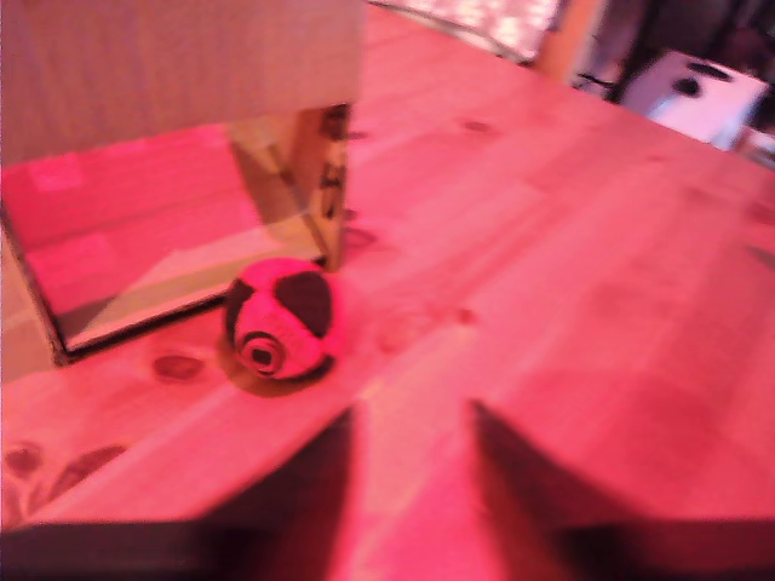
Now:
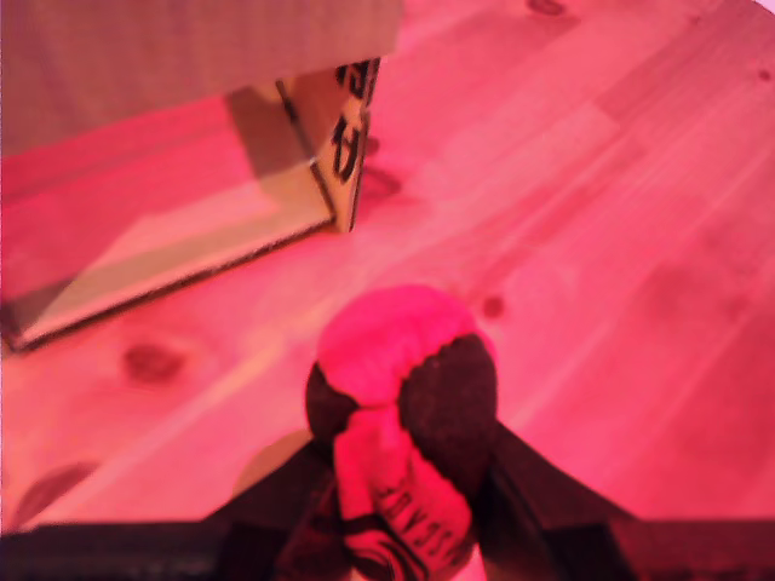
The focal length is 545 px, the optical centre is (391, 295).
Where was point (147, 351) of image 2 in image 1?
[172, 360]
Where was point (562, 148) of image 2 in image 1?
[504, 210]
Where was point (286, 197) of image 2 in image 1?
[286, 240]
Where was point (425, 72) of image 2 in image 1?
[389, 167]
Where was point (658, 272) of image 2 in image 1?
[597, 287]
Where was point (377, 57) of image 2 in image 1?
[347, 102]
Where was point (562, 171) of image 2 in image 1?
[506, 224]
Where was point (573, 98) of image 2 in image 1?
[507, 179]
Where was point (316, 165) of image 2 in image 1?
[308, 214]
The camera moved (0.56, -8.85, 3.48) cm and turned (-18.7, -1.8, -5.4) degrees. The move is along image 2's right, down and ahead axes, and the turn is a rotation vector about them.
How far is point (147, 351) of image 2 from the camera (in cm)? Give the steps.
Same point in image 1: (172, 360)
Lens distortion: small
With the camera's turn undone = (172, 360) rotated by (18.7, 1.8, 5.4) degrees = (191, 160)
Disparity in y = 160 - 351 = -191 px
Pixels from centre = 160 - 295 = -135 px
Depth = (focal length * move down - pixels from centre * move ahead) / disparity = (545 * (-8.85) - (-135) * 3.48) / (-191) = (-4823.25 - (-469.8)) / (-191) = -4353.45 / (-191) = 22.8 cm
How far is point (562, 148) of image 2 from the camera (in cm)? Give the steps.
Same point in image 1: (504, 210)
Lens distortion: small
With the camera's turn undone = (504, 210) rotated by (18.7, 1.8, 5.4) degrees = (553, 23)
Disparity in y = 23 - 148 = -125 px
Pixels from centre = 23 - 295 = -272 px
Depth = (focal length * move down - pixels from centre * move ahead) / disparity = (545 * (-8.85) - (-272) * 3.48) / (-125) = (-4823.25 - (-946.56)) / (-125) = -3876.69 / (-125) = 31.0 cm
